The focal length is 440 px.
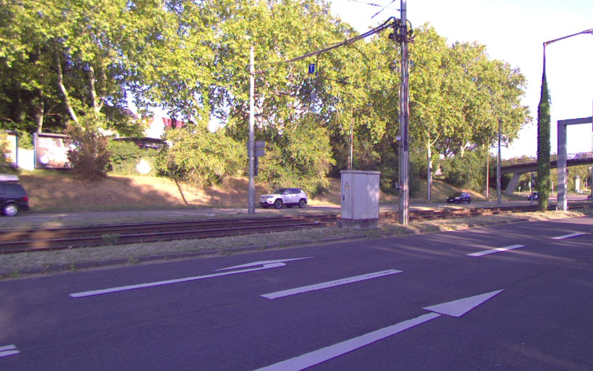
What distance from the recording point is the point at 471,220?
17822mm

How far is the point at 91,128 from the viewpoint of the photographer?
3313 centimetres

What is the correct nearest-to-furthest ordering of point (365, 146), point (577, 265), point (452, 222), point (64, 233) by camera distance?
point (577, 265) < point (64, 233) < point (452, 222) < point (365, 146)

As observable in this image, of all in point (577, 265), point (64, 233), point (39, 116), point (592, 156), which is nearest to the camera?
point (577, 265)

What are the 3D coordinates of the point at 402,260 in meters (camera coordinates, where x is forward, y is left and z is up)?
(8.87, -2.14, -1.44)

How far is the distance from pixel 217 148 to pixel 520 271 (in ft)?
110

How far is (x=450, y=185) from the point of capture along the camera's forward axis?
2805 inches

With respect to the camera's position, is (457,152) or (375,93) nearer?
(375,93)

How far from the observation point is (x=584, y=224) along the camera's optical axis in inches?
723

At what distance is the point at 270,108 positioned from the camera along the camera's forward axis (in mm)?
52329

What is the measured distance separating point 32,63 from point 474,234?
35350 mm

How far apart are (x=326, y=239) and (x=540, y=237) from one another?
694 centimetres

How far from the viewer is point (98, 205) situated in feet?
96.7

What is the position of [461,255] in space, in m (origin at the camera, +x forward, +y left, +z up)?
(9.57, -3.59, -1.46)

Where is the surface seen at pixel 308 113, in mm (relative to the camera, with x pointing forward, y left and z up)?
(52608, -1415, 8241)

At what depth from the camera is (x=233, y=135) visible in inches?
1851

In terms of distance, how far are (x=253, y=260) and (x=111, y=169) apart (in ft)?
119

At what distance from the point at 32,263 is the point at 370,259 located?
6.03 metres

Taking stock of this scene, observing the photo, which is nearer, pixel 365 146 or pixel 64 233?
pixel 64 233

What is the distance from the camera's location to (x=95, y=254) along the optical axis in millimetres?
8195

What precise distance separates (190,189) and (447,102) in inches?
1640

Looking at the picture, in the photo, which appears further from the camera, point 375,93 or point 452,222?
point 375,93

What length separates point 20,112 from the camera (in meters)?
37.1
